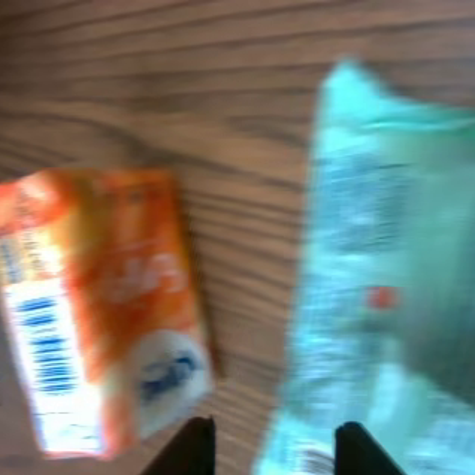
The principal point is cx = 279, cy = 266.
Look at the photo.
**In meters, what is the displacement from the camera's optical center to the orange snack packet? Use the axes x right, y down, z forward.**
(-0.050, -0.010, 0.122)

